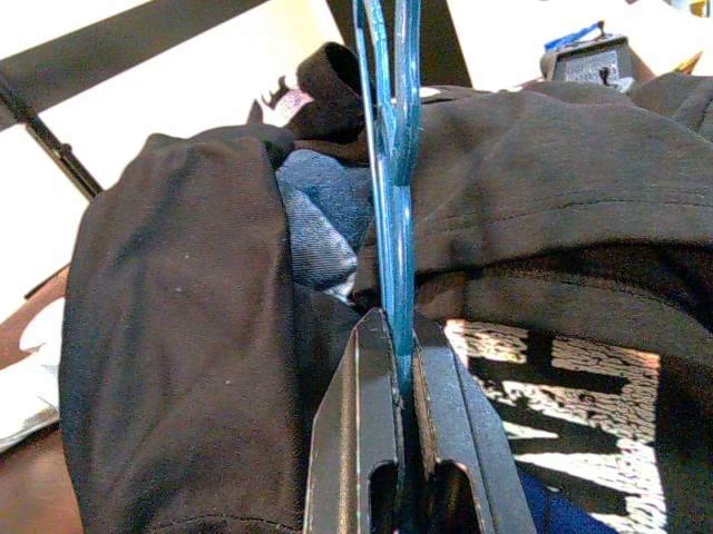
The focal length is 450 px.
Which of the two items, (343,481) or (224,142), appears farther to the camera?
(224,142)

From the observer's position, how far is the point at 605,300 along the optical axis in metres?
0.111

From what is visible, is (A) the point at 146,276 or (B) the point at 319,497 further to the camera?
(A) the point at 146,276

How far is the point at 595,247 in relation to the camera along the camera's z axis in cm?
11.1

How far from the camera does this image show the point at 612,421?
11.9 centimetres

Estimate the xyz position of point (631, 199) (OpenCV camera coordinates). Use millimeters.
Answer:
(67, -15, 109)

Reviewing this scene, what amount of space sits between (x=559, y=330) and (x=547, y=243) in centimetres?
2.3

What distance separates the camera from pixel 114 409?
0.127 meters

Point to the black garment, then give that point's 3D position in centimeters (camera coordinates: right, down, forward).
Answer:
[178,334], at (-5.3, 2.2, 13.5)

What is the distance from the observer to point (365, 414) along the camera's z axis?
0.235ft

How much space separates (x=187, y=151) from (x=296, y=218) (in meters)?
0.052

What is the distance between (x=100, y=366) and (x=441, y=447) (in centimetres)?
11.4

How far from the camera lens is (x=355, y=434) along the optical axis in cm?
6.9

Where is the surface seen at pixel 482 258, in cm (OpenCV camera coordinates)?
(3.5, -0.1, 12.5)

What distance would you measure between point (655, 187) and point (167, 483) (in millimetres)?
139

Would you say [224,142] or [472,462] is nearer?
[472,462]

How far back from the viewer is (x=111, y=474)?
11.6 centimetres

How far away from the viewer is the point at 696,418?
0.116 metres
